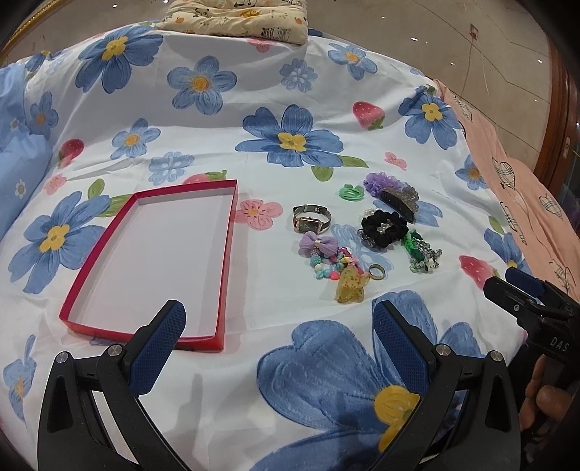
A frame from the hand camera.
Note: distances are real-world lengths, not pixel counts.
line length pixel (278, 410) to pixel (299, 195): 33 cm
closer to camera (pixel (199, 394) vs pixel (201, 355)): Pixel (199, 394)
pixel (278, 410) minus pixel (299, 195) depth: -25 cm
